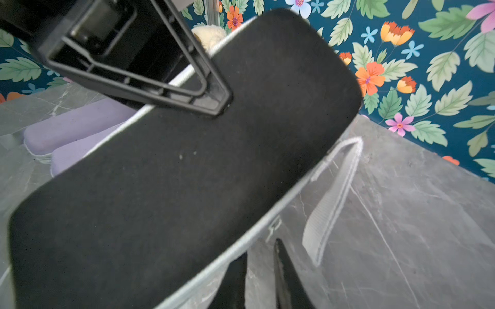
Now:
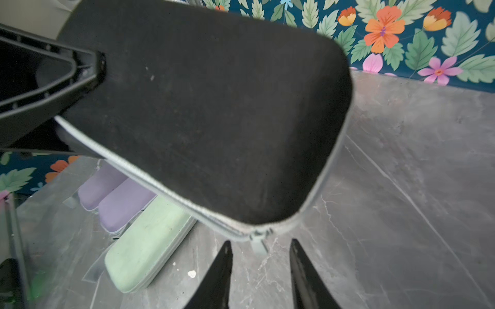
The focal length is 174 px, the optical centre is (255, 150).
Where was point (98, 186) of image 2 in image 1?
[57, 131]
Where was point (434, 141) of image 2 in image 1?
[391, 175]
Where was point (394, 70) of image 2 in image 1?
[368, 114]
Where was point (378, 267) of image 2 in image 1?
[341, 266]
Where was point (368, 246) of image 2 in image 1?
[334, 248]
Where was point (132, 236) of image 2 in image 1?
hidden
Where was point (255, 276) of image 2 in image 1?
hidden
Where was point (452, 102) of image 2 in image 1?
[405, 150]
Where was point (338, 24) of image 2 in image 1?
hidden
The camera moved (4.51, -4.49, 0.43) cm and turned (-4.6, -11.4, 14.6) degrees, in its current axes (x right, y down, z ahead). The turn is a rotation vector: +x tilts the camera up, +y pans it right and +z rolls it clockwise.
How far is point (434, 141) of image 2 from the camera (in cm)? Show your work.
Match in image 1: (391, 175)
Lens distortion: small
Without the rotation = (391, 175) rotated by (4.6, 11.4, -14.6) degrees = (458, 117)
Parallax in x = 458 − 434 = 24 px
Pixels from centre = 458 − 255 = 203 px
Depth = (focal length × move right − pixels from centre × move ahead) ÷ parallax = (174 × 4.51 − 203 × 0.43) ÷ 24 = (784.74 − 87.29) ÷ 24 = 697.45 ÷ 24 = 29.1 cm
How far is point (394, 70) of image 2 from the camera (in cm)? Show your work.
Match in image 1: (368, 114)
Lens distortion: small, but non-square pixels can throw off triangulation
Depth by eye ≈ 38.4 cm
